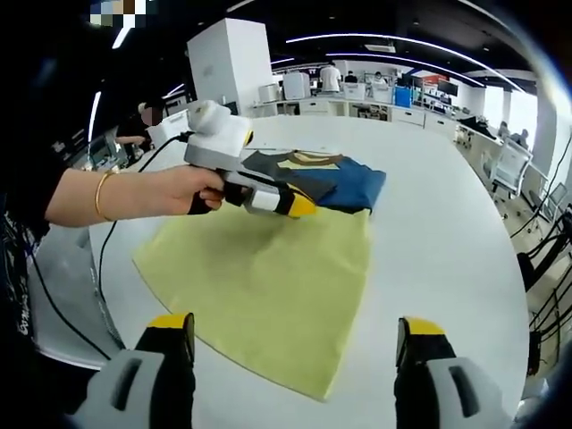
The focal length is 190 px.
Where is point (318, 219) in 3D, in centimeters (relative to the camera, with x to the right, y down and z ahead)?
(3.6, -1.5, 26.7)

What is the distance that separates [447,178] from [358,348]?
437 mm

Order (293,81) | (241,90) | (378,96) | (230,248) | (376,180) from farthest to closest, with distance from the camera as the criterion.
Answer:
1. (241,90)
2. (293,81)
3. (378,96)
4. (376,180)
5. (230,248)

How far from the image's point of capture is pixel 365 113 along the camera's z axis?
3561 mm

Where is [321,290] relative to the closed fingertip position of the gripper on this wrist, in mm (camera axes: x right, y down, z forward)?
(17, 7, 58)

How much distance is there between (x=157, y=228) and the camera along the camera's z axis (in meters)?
0.305

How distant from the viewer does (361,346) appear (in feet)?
0.449

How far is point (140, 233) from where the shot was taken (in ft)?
0.994

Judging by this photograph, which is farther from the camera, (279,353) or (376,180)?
(376,180)

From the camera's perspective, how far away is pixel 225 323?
167 millimetres

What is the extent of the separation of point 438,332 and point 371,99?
8.167ft

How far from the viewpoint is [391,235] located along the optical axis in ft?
0.749

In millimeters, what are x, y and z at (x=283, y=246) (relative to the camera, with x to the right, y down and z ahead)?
(-12, 20, 237)

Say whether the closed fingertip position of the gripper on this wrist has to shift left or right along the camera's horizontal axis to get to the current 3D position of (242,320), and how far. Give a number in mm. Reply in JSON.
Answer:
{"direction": "left", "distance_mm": 62}

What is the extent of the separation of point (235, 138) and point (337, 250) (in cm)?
17.2

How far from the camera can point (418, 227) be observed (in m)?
0.231

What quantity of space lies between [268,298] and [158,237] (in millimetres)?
250

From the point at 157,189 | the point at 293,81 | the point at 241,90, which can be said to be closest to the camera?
the point at 157,189

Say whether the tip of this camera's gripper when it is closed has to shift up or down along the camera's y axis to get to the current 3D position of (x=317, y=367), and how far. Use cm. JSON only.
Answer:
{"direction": "down", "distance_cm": 6.2}

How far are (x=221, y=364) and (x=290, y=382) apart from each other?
0.217 feet

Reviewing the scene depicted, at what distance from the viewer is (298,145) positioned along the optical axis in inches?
20.80

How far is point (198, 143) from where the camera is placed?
162 mm

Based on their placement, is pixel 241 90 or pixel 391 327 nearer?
pixel 391 327

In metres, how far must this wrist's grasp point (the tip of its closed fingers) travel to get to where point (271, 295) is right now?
0.071

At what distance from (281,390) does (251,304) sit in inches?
3.70

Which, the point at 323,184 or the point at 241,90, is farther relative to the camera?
the point at 241,90

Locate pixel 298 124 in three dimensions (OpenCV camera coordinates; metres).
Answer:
(0.025, -0.483, 0.767)
